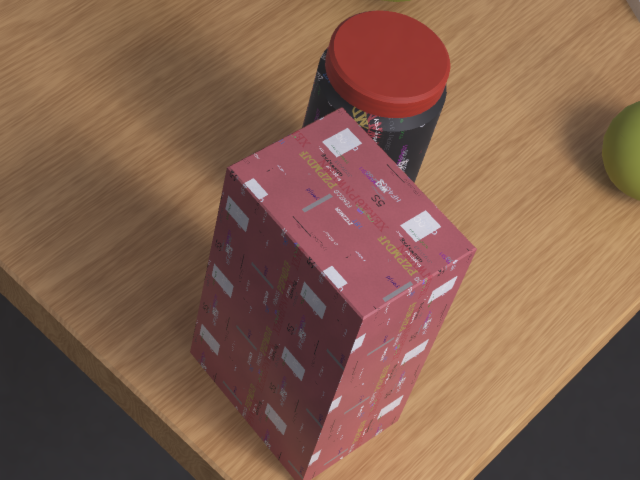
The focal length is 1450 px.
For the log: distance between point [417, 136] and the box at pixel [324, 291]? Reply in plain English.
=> I'd say 139 mm.
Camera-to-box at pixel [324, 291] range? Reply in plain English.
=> That's 614 mm.
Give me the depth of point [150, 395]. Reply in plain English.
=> 743 mm or so.
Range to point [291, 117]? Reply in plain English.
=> Close to 867 mm.
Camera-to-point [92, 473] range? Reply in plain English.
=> Roughly 1416 mm from the viewpoint.
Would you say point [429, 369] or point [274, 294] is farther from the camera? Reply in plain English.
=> Point [429, 369] is farther.
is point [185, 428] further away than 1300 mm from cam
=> no
